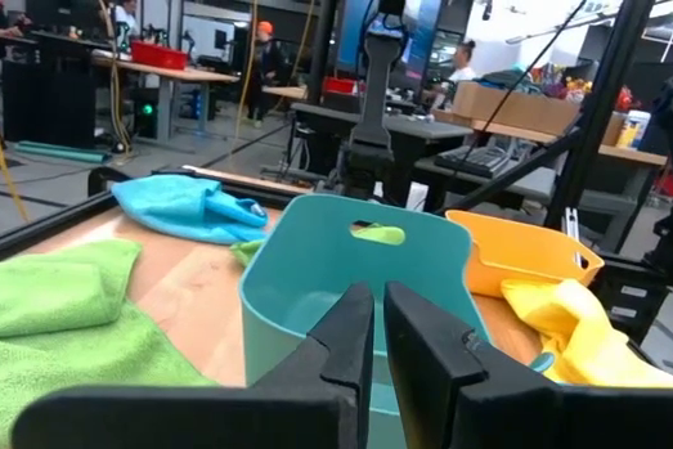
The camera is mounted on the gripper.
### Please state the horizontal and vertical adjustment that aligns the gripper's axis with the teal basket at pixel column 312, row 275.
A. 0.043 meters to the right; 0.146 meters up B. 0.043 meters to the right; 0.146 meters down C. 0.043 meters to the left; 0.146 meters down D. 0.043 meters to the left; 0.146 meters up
C. 0.043 meters to the left; 0.146 meters down

